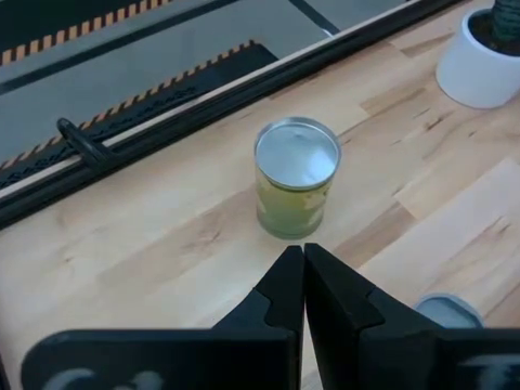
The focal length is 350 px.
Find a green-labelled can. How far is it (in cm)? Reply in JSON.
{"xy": [298, 146], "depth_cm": 27.6}
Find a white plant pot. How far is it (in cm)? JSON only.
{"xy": [483, 76], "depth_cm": 39.7}
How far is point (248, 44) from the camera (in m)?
1.77
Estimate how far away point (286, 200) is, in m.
0.28
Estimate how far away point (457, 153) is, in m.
0.40
